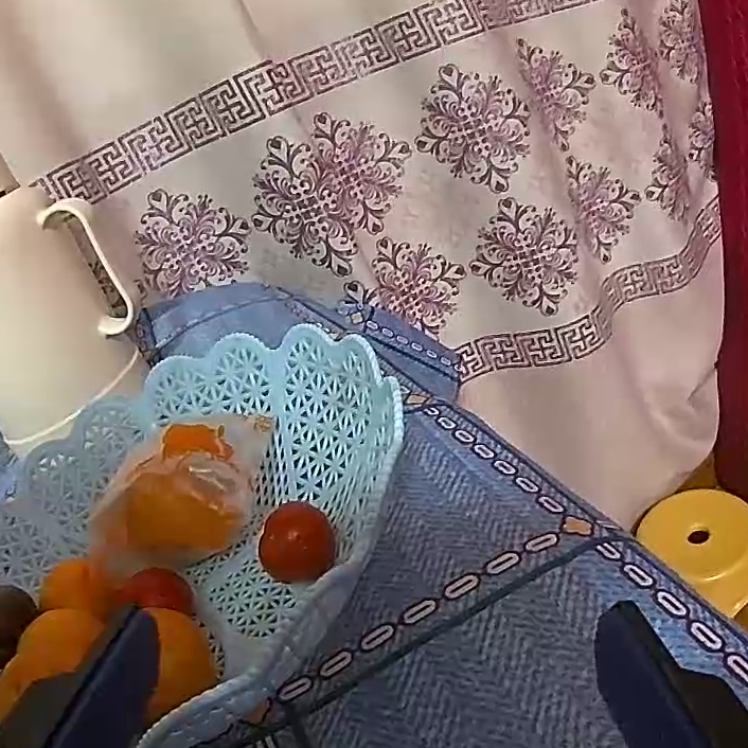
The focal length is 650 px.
Answer down or up: on screen, which way is the red tomato near [299, 541] from the light blue lattice fruit basket near [327, 393]? Answer in JSON. Answer: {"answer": "down"}
is a 6 cm opening between the fingers wide enough for the red tomato near [299, 541]? Answer in JSON. Answer: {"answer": true}
